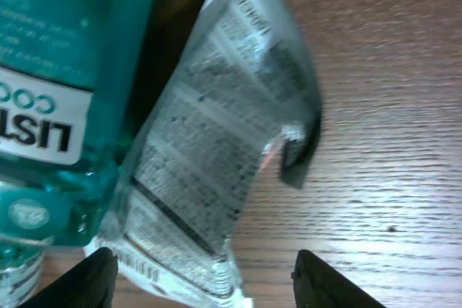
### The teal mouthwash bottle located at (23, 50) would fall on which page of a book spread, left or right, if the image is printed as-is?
left

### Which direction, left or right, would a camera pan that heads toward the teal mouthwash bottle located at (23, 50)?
left

